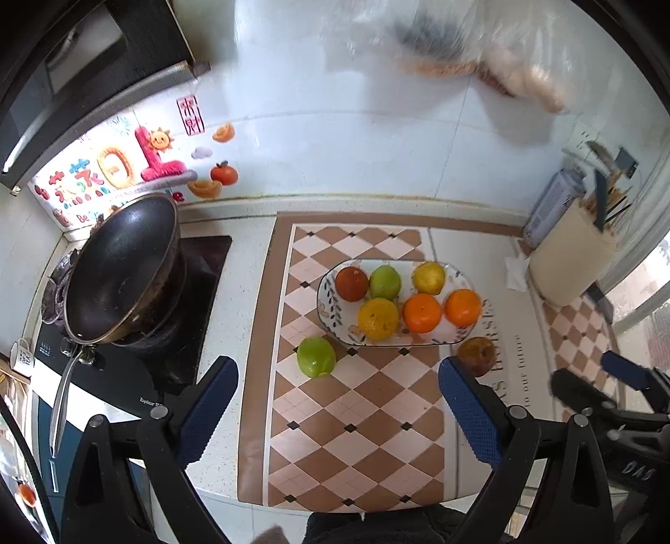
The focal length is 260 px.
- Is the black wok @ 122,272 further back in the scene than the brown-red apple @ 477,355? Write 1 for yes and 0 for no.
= 1
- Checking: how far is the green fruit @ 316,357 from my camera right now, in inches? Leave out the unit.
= 13.4
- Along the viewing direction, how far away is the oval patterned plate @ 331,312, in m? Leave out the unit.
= 0.413
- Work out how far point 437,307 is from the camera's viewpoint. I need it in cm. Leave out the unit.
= 37.2
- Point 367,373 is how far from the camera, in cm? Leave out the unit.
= 37.5
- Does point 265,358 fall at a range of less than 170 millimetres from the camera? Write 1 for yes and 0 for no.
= 0
